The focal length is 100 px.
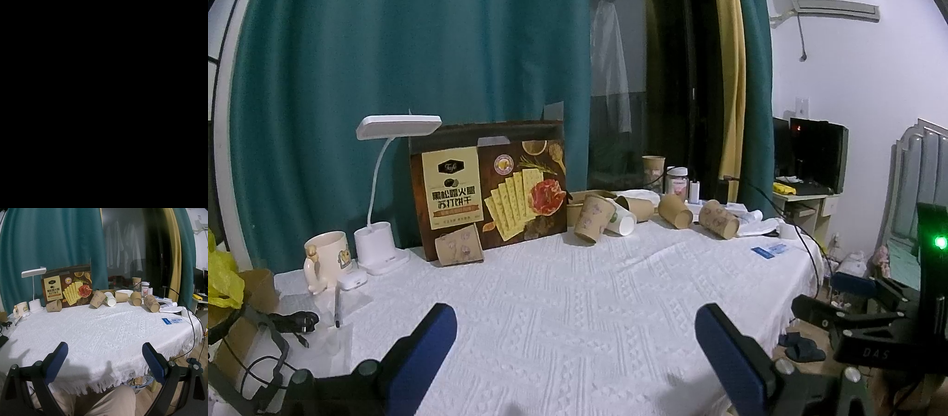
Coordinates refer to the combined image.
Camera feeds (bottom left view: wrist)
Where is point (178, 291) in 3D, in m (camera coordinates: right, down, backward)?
(0.824, -0.231, -0.843)

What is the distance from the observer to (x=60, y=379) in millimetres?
181

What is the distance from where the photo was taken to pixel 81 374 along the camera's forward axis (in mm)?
193

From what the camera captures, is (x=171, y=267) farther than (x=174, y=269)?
Yes

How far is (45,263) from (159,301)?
843mm

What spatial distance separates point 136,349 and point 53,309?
0.511 metres

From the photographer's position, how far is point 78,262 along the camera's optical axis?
0.665m

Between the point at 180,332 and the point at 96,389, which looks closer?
the point at 96,389

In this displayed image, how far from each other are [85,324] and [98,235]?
59.6 cm

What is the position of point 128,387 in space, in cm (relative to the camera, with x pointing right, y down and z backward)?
(10.6, 32.6, -32.2)

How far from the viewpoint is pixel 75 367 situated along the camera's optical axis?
8.24 inches

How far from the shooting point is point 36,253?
0.501 m

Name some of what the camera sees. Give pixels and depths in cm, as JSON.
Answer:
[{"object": "white-mouthed cup", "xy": [110, 299], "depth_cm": 56.3}, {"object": "tilted cup", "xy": [97, 299], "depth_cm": 53.8}, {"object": "white tablecloth", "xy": [103, 329], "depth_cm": 36.1}, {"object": "cracker box", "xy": [68, 288], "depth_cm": 57.9}, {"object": "blue card", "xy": [172, 321], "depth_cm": 36.3}, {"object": "white desk lamp", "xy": [35, 305], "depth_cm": 58.1}]

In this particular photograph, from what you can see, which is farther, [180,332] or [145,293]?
[145,293]

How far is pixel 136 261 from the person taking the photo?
4.249ft

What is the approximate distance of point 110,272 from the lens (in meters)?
1.117

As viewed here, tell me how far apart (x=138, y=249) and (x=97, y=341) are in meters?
1.500

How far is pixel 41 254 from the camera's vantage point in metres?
0.520
